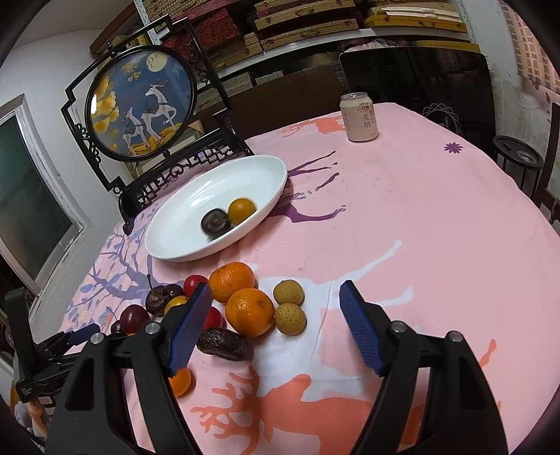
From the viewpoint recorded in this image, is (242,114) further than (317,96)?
Yes

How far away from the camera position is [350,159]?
32.5 cm

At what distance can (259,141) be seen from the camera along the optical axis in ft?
1.863

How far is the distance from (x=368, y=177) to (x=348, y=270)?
0.498ft

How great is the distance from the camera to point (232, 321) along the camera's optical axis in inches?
6.14

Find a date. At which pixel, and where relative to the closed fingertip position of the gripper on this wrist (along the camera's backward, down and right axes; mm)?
(223, 343), offset (-10, 48, -40)

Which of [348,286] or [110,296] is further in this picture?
[110,296]

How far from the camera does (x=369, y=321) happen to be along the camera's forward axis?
77mm

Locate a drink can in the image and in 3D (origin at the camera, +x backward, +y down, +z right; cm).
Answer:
(359,117), at (-33.0, -19.9, 14.8)

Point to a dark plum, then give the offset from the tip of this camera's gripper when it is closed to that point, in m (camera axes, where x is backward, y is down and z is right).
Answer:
(215,221), offset (-0.147, -0.046, -0.082)

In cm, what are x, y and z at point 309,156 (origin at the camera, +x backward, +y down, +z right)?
(-38.3, -13.5, 6.0)

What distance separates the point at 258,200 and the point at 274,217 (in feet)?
0.173

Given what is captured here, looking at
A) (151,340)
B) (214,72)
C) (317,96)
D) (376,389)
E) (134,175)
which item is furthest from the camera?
(134,175)

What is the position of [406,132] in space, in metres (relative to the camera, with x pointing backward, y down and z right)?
(-0.332, -0.185, 0.250)

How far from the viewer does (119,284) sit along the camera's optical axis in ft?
1.005

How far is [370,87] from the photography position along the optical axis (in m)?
0.834

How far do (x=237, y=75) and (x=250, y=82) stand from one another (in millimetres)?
98

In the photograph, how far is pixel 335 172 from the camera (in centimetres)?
30.9

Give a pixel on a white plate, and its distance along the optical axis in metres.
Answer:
[196,196], 0.409 metres

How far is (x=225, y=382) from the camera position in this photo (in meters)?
0.141

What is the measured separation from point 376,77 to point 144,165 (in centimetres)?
154.4

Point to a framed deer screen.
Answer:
(140, 101)

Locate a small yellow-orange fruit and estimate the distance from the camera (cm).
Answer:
(241, 210), 26.9 cm
